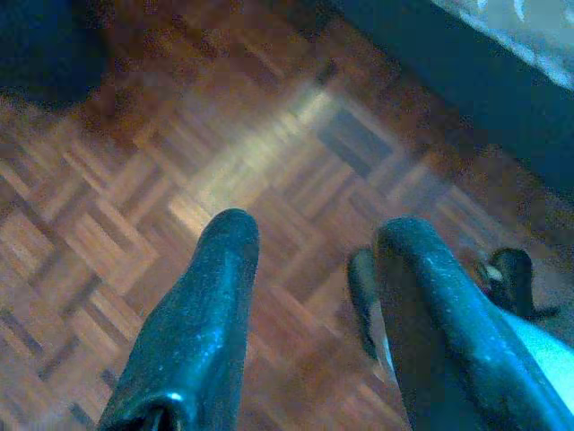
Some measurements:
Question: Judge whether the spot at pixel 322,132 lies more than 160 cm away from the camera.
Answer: No

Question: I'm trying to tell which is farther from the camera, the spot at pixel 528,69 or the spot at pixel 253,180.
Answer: The spot at pixel 253,180

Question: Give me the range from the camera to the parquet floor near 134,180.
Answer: Around 70.3 cm

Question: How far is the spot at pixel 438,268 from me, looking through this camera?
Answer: Around 7.1 cm

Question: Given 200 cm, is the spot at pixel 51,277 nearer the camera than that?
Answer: Yes

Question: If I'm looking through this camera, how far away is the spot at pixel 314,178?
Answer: Around 66.3 cm

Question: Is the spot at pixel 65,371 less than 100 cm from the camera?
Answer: Yes

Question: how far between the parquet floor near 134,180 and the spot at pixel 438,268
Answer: Around 71.7 cm

